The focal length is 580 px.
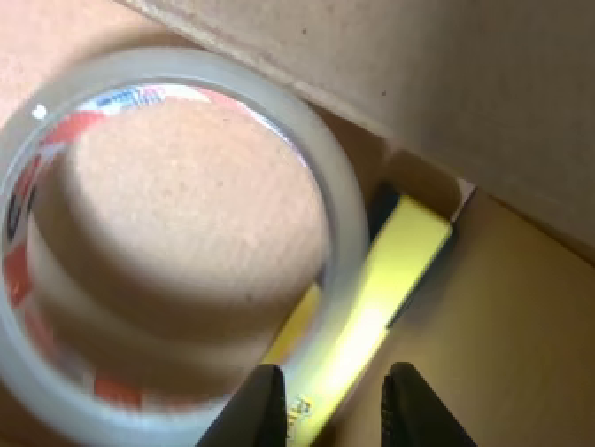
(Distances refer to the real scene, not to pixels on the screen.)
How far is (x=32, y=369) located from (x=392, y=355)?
0.323 ft

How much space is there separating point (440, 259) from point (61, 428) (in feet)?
0.381

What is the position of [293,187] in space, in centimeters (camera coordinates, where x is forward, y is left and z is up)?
(15.5, 0.1, 1.0)

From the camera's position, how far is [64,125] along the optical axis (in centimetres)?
14.8

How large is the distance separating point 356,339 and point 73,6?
111mm

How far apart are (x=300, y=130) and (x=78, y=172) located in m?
0.060

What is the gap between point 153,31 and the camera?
14.5cm

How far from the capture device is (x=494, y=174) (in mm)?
61

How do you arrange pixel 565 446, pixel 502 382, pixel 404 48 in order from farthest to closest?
pixel 502 382, pixel 565 446, pixel 404 48

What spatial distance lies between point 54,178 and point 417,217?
0.095m

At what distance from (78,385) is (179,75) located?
0.091m

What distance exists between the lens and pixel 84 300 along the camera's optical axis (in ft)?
0.537

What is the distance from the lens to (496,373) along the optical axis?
0.113 m

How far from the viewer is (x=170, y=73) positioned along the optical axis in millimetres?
143

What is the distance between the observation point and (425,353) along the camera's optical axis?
145 millimetres

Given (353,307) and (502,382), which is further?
(353,307)

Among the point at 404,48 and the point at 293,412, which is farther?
the point at 293,412

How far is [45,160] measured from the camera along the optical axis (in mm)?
152

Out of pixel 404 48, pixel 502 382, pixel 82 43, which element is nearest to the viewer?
pixel 404 48

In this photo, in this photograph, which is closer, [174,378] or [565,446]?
[565,446]

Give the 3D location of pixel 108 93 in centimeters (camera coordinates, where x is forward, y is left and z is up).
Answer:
(14.5, 4.7, 3.3)

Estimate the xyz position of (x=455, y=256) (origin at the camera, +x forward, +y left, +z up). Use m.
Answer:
(0.151, -0.042, -0.009)

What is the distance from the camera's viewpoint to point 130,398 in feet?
0.557
